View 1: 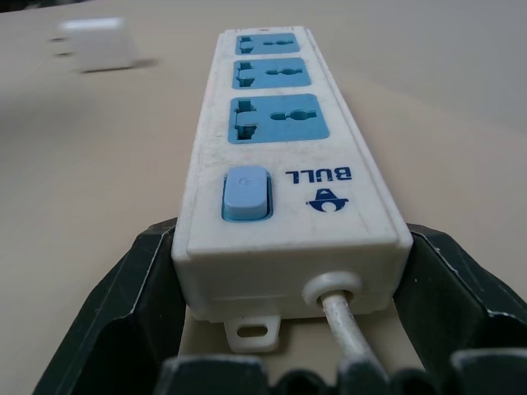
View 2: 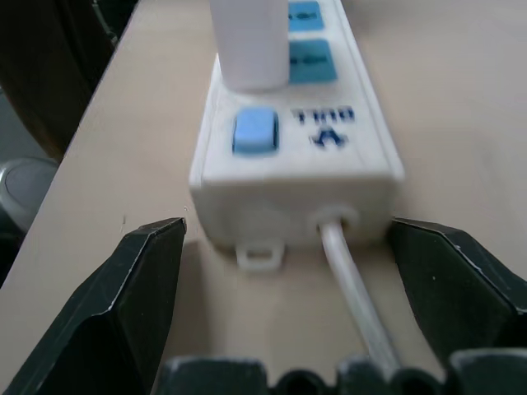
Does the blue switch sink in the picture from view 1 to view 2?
no
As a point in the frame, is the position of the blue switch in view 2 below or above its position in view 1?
above
